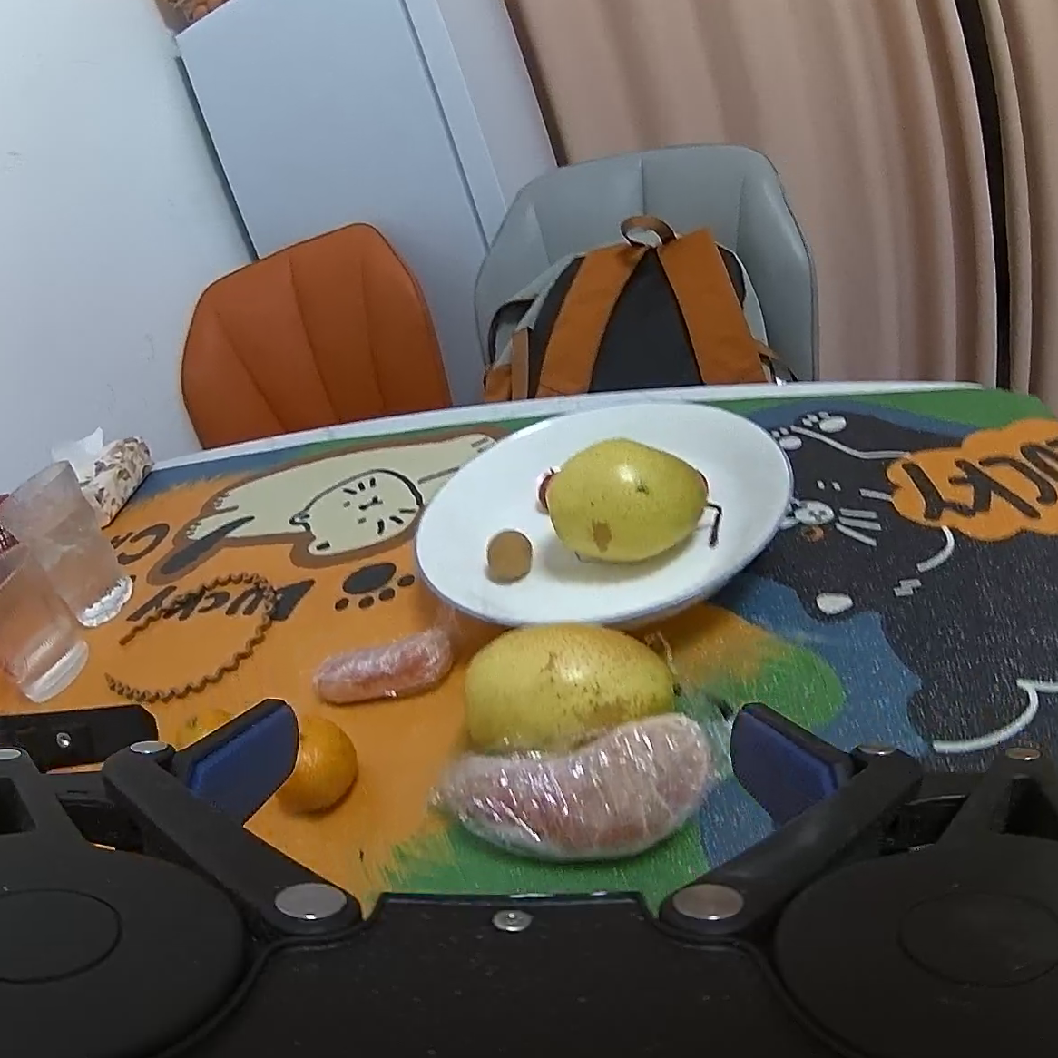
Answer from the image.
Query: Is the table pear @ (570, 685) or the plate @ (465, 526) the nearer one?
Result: table pear
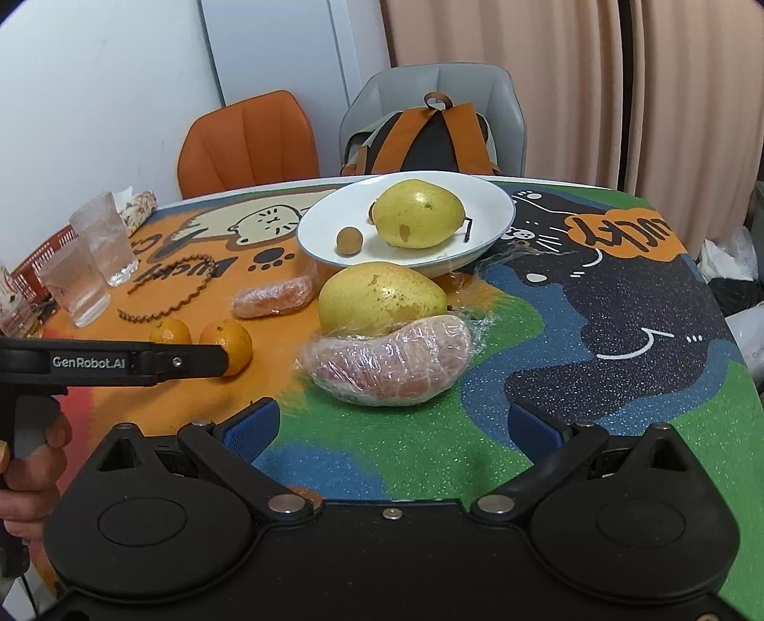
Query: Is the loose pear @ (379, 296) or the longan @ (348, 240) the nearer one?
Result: loose pear
